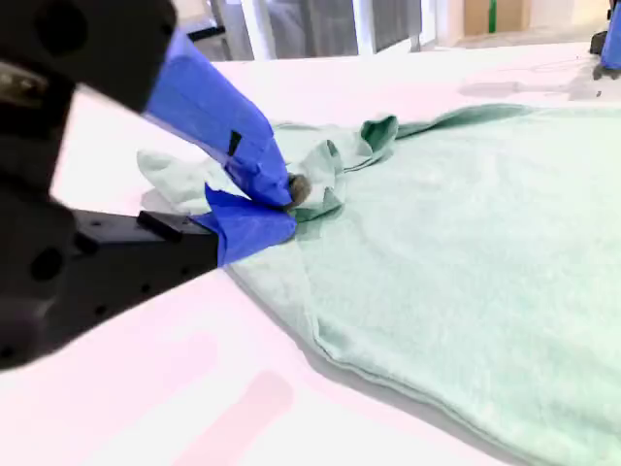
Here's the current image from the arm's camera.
(1) If I'm looking through this camera, how far away is the surface at (494, 114)? A rough figure will do.
Solution: Seen from the camera, the surface at (494, 114) lies at a depth of 0.15 metres.
(2) Need the farther of the surface at (157, 168) and the surface at (331, 185) from the camera.
Solution: Between the surface at (331, 185) and the surface at (157, 168), the one that lies farther from the camera is the surface at (157, 168).
(3) I'd like the distance from the camera to the surface at (388, 136). A rough figure will do.
Solution: The camera is separated from the surface at (388, 136) by 0.14 metres.
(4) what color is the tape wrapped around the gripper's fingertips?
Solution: bright blue
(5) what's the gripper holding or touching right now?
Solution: it's pinching a bunched-up part of a pale green cloth.
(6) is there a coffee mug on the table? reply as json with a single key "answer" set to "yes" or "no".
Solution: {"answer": "no"}
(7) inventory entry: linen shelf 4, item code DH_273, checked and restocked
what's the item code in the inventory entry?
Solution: the item code is DH_273.
(8) Let me know the depth of the spot at pixel (341, 165). A rough figure will do.
Solution: In camera coordinates, the spot at pixel (341, 165) has a depth of 0.14 metres.
